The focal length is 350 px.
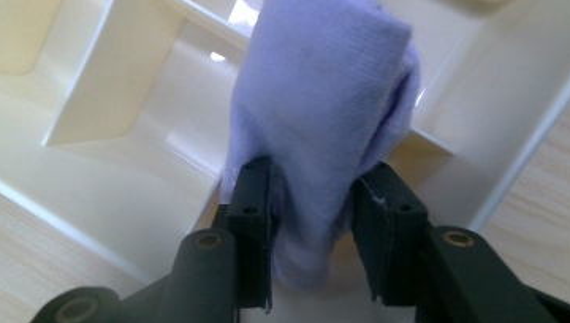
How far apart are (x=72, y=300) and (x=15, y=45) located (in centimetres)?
14.1

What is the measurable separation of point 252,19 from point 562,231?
0.511 ft

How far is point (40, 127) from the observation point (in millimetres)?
123

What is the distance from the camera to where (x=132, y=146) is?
149 mm

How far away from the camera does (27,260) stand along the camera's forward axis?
0.575ft

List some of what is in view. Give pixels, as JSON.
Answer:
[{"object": "lilac cloth", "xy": [326, 94]}]

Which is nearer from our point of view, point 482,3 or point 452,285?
point 452,285

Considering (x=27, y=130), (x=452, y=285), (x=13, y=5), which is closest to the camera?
(x=452, y=285)

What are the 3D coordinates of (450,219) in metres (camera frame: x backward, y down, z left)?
(-0.069, 0.012, -0.033)

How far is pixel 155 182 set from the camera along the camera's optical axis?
131mm

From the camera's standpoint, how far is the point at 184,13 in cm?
14.0

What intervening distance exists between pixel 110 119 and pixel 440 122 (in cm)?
12.8

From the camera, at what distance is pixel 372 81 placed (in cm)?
7.4

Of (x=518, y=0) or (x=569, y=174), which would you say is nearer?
(x=518, y=0)

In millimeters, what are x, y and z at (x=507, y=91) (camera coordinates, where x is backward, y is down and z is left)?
(-89, -18, -57)

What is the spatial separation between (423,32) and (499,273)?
0.357 ft

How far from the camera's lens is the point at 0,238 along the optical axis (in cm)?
17.6

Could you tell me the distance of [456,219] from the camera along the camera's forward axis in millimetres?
66
